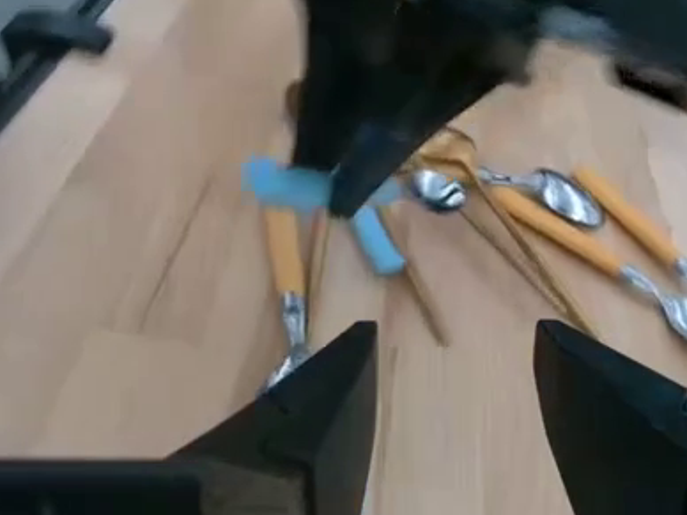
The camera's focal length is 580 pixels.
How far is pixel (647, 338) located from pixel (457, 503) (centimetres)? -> I get 15.9 cm.
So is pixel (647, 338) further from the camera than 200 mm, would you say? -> Yes.
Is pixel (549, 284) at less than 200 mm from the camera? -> No.
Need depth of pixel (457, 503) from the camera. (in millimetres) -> About 247 mm.
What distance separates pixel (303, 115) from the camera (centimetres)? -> 18.9 cm, roughly.
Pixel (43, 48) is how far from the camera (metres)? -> About 0.374 m from the camera.
